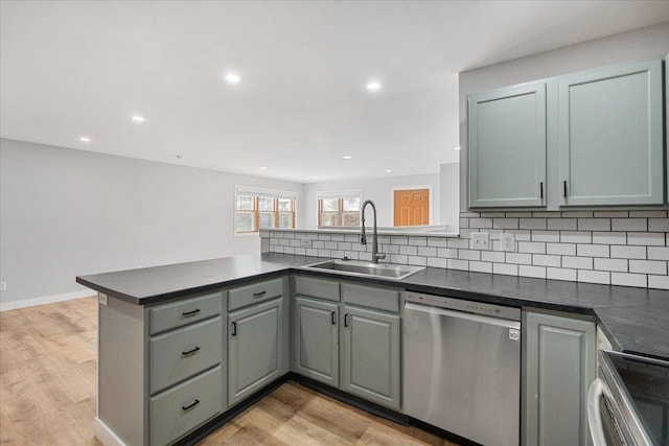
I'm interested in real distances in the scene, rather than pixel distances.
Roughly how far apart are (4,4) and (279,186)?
699 cm

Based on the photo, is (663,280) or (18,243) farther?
(18,243)

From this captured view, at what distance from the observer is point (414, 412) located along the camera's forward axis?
181 centimetres

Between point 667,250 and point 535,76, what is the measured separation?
4.25 ft

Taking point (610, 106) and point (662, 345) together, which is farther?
point (610, 106)

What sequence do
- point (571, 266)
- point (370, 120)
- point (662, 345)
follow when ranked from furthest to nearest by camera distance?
point (370, 120)
point (571, 266)
point (662, 345)

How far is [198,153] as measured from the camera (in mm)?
5051

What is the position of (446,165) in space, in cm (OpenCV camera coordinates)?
(224, -114, 601)

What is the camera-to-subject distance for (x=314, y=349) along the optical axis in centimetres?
221

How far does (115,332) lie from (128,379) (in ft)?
0.85

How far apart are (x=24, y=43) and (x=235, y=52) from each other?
4.32 feet

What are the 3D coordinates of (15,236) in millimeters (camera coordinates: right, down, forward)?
(-4489, 191, 4242)

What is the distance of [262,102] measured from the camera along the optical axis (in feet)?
9.72

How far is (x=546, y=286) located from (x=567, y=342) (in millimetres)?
439

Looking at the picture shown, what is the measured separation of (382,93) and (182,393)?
270 centimetres

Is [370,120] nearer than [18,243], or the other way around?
[370,120]

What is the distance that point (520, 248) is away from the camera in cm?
204

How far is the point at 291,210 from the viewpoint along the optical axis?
911cm

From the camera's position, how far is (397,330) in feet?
6.08

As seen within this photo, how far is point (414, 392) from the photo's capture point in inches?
71.1

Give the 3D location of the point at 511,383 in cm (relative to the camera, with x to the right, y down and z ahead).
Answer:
(89, 81, 151)

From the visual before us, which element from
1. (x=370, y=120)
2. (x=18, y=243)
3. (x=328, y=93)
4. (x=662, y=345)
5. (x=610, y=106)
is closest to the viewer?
(x=662, y=345)

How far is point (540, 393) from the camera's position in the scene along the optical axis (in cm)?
144
